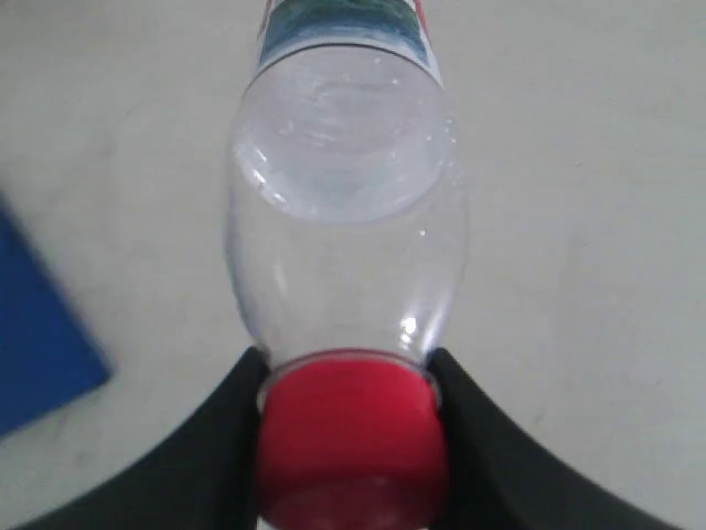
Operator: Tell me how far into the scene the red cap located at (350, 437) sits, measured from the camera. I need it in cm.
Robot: 7.8 cm
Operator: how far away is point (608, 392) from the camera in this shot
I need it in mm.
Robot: 314 mm
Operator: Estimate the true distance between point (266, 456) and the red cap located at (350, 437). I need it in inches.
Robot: 0.5 in
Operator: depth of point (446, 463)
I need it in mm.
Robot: 80 mm
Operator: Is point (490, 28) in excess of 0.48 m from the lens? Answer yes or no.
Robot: no
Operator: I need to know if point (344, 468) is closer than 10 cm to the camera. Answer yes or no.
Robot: yes
